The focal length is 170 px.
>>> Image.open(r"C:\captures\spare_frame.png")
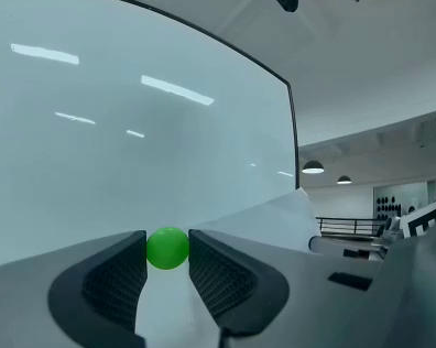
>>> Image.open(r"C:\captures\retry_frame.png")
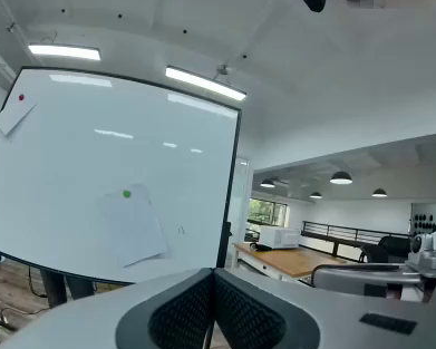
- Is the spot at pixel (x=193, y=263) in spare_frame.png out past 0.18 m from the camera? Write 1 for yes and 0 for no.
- 0
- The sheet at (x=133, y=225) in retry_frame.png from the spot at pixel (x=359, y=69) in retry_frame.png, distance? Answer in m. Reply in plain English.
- I'd say 3.493 m.
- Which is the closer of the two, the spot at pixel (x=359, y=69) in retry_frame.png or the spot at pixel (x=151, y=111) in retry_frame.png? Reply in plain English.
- That's the spot at pixel (x=151, y=111) in retry_frame.png.
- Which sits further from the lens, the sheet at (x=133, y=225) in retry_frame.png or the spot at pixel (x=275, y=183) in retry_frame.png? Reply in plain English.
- That would be the spot at pixel (x=275, y=183) in retry_frame.png.
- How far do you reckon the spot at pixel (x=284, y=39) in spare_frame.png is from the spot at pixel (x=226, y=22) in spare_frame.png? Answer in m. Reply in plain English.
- Just about 0.988 m.
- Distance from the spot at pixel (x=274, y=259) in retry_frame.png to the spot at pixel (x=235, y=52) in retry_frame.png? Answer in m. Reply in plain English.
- I get 3.134 m.
